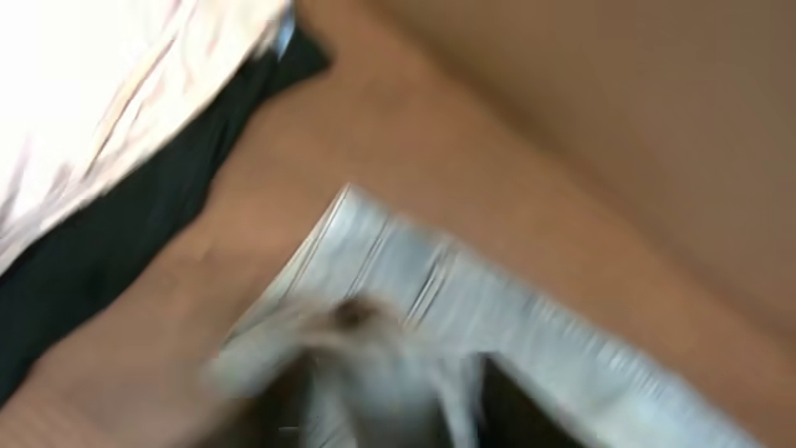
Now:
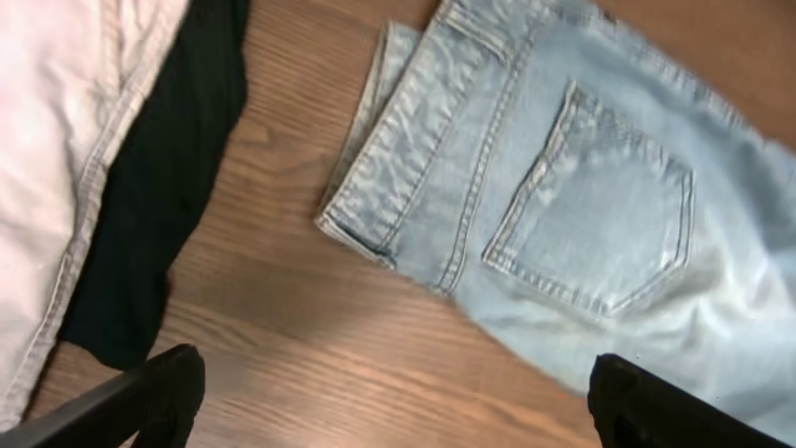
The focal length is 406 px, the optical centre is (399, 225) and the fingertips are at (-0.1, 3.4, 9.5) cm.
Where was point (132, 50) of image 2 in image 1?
[112, 151]
